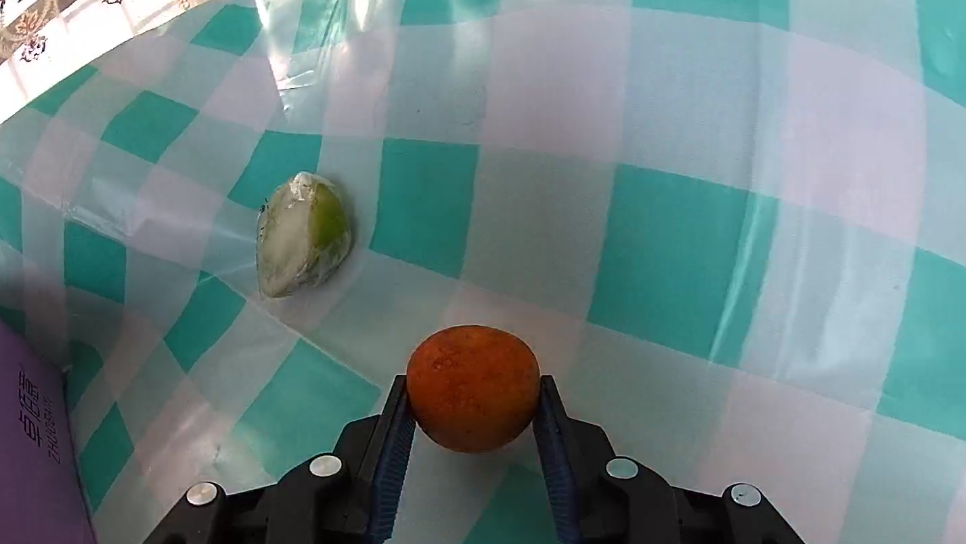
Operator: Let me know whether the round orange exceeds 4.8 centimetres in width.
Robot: no
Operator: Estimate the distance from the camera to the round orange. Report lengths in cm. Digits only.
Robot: 10.2
